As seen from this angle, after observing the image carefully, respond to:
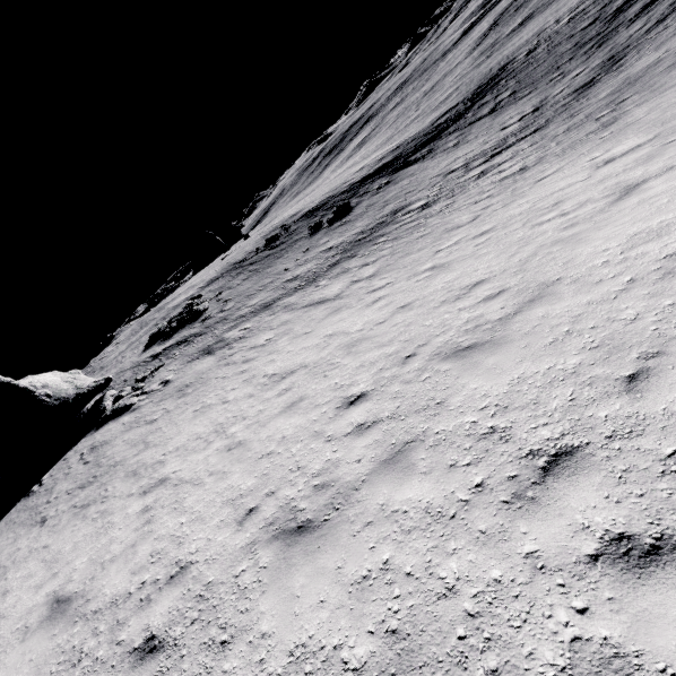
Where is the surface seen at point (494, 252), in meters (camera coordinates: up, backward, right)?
(2.43, -10.16, 4.44)

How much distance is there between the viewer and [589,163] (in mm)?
11802

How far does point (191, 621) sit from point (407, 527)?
10.8ft

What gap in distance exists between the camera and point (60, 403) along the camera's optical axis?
17.6 meters

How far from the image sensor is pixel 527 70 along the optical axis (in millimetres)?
28102

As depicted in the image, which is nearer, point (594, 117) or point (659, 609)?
point (659, 609)

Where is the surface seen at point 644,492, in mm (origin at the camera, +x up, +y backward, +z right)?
(-1319, -3102, 2630)

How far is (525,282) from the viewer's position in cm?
769

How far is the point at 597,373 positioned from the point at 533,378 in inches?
31.1

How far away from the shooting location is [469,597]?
10.6 ft

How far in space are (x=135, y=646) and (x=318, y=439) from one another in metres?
3.86

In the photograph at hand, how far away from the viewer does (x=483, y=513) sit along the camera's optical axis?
3814mm

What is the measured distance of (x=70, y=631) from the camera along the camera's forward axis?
20.5 ft

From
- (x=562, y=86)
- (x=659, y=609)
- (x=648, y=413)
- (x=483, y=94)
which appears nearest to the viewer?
(x=659, y=609)

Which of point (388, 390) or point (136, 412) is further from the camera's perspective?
point (136, 412)

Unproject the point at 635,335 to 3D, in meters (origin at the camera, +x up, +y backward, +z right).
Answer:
(0.04, -4.64, 3.85)

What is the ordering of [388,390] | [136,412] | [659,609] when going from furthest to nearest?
[136,412] > [388,390] > [659,609]

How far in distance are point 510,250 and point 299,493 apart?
8.08 meters

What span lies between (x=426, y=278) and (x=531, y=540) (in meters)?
9.16

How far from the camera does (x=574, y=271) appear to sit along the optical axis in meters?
6.89

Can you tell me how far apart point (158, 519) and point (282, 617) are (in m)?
4.88

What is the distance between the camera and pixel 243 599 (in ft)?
15.6

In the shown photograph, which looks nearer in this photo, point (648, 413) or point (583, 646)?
point (583, 646)
